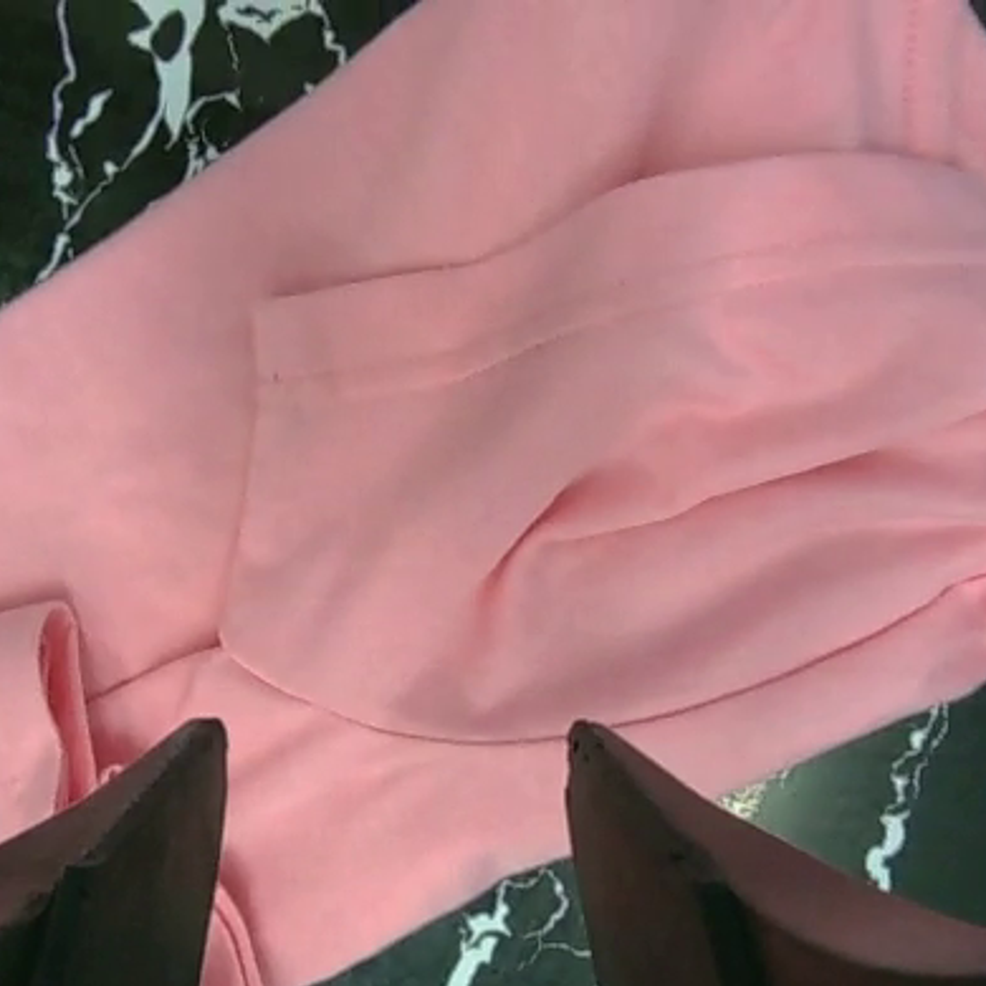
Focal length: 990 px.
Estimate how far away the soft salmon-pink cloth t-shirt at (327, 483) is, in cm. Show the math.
True size ≈ 16.8 cm
Edge pixels: (165, 206), (547, 858)
Size in pixels = √((547 - 165)² + (858 - 206)²) = 756 px
Depth = focal length · true size / size in pixels = 990 · 16.8 / 756 = 22.0 cm
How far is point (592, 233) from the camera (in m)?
0.205
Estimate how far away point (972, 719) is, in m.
0.241
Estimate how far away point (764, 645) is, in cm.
22.3
